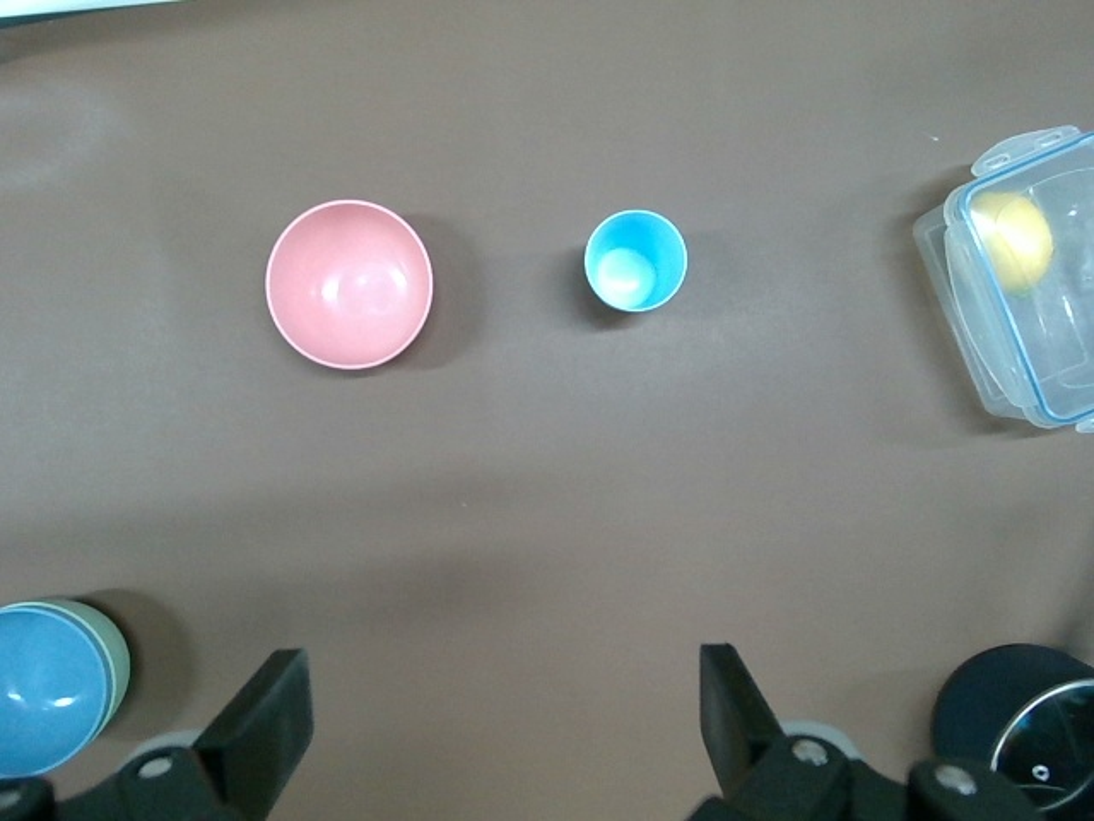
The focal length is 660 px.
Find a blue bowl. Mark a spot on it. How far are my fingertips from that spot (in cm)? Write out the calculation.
Where the fingertips would meet: at (507, 654), depth ≈ 16.4 cm
Blue bowl: at (55, 674), depth ≈ 56.3 cm
Ahead = object depth - fingertip depth = 56.3 - 16.4 = 39.9 cm
Right of the fingertips ≈ -41.5 cm
Down from the fingertips ≈ 16.5 cm
Total distance = sqrt(ahead^2 + right^2 + down^2) = sqrt(39.9^2 + (-41.5)^2 + 16.5^2) = 59.9 cm
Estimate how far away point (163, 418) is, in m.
0.58
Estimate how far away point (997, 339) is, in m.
0.51
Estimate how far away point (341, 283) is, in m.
0.56
